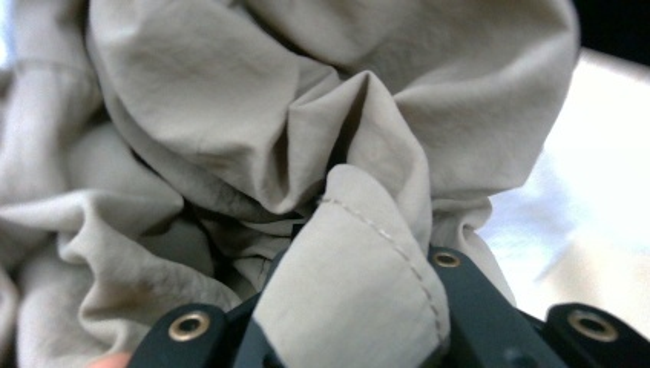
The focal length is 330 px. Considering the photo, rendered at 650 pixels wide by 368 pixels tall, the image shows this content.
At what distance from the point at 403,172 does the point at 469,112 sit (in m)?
0.029

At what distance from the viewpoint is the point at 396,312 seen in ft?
0.187

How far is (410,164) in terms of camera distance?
8.0 centimetres

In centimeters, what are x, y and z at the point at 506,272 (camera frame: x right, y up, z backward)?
(10.0, -4.8, -17.9)

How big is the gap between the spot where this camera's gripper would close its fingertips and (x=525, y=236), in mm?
138

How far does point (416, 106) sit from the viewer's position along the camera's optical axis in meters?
0.090

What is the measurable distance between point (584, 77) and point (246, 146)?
34.5 cm

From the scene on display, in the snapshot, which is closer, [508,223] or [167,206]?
[167,206]

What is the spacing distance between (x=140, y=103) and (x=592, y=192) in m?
0.261

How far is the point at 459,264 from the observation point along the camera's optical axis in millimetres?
73

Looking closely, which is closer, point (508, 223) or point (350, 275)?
point (350, 275)

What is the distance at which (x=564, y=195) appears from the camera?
0.214 metres

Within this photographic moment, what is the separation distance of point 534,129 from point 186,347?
10.5 centimetres

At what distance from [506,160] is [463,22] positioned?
41mm

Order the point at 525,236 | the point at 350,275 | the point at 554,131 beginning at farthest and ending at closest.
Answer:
the point at 554,131
the point at 525,236
the point at 350,275

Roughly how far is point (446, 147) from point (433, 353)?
58 mm

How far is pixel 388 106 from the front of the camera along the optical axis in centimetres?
8.3

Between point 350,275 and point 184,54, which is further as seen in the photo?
point 184,54

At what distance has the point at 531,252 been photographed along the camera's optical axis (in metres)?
0.187

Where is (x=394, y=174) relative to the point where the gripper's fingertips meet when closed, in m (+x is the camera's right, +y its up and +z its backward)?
(0.007, 0.009, 0.031)

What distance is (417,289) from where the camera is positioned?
59 mm

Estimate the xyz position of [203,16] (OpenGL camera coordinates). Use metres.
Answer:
(-0.030, 0.042, -0.083)

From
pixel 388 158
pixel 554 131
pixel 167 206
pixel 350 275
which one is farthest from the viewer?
pixel 554 131

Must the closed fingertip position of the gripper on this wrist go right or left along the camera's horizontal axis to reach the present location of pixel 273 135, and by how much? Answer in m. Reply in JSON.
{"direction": "left", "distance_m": 0.024}

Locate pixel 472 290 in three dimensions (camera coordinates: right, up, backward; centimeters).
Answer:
(3.0, -2.1, -6.5)

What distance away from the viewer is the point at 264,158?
0.089 metres

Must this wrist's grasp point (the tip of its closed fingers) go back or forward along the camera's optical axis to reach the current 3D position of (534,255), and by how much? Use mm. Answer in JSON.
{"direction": "forward", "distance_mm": 74}
